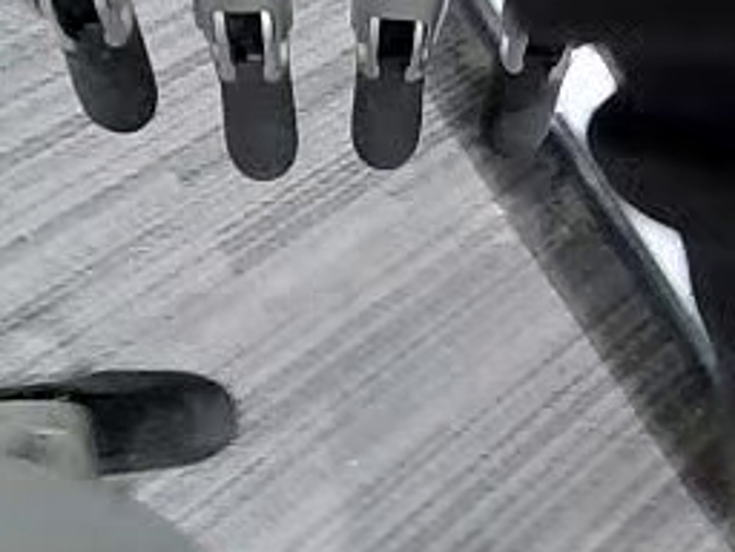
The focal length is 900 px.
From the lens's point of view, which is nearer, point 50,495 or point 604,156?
point 604,156

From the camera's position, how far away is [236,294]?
55.8cm

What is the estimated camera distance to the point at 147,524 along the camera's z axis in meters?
0.225

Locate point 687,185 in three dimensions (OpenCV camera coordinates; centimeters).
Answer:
(2.2, -0.6, 6.2)

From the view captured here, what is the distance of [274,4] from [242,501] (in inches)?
16.68

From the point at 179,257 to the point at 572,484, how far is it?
0.966 ft

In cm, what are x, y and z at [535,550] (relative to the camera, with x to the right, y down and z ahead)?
(10.9, 17.8, 57.5)

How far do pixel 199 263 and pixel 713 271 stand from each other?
1.660 ft

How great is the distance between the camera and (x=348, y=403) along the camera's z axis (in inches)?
22.27

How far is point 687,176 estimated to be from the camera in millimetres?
62

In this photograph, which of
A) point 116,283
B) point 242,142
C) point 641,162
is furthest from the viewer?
point 116,283

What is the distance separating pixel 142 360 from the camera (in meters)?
0.538

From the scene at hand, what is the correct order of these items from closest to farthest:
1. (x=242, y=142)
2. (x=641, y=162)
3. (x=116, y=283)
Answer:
(x=641, y=162), (x=242, y=142), (x=116, y=283)

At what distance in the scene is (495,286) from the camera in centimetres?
60.3

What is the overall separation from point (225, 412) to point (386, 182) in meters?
0.183

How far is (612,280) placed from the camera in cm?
62.4

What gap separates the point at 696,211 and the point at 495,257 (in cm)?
54.8

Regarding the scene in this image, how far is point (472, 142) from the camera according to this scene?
616 mm

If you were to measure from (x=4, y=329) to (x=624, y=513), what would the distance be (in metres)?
0.408

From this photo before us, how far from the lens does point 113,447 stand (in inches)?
19.87

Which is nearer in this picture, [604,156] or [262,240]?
[604,156]

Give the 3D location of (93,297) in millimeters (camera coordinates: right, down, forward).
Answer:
(-162, 13, 535)

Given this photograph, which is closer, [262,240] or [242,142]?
[242,142]
